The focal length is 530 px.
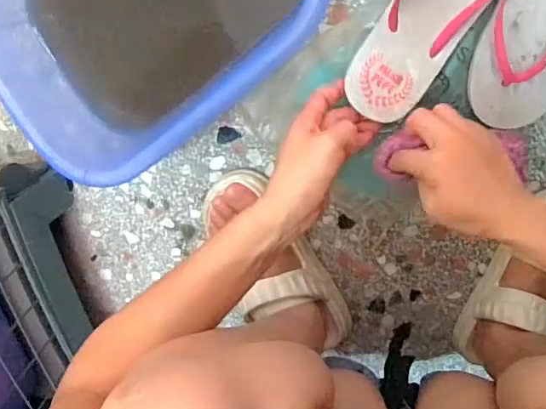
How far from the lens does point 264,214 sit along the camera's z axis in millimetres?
404

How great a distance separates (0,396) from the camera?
0.481 meters

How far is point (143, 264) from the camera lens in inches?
27.04

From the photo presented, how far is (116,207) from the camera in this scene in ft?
2.163

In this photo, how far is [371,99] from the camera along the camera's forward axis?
1.481ft

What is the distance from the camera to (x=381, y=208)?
1.891 ft

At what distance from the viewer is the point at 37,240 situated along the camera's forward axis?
581mm

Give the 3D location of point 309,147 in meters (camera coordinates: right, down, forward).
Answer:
(0.029, -0.045, 0.413)

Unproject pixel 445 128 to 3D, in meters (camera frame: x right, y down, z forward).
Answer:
(0.139, -0.061, 0.402)

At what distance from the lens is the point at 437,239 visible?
59.0 centimetres

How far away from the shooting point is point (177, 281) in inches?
15.21
